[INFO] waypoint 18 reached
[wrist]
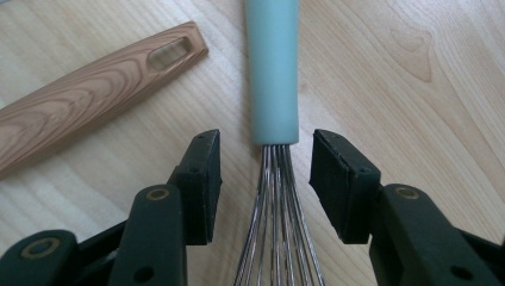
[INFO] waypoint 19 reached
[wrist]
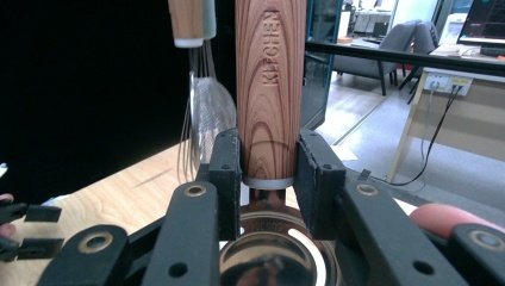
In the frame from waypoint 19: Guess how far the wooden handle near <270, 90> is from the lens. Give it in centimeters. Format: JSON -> {"value_cm": 9.1}
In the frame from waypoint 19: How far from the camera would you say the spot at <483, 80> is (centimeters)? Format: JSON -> {"value_cm": 110.3}
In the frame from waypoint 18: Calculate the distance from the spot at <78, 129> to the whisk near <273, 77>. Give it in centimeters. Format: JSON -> {"value_cm": 8.4}
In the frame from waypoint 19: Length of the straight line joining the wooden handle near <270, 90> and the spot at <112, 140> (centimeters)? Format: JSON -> {"value_cm": 127.8}
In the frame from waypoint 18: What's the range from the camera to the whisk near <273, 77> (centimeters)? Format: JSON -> {"value_cm": 11.1}
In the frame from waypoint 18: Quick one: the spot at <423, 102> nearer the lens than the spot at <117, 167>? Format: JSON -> {"value": false}
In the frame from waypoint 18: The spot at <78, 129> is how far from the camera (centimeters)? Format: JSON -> {"value_cm": 10.6}
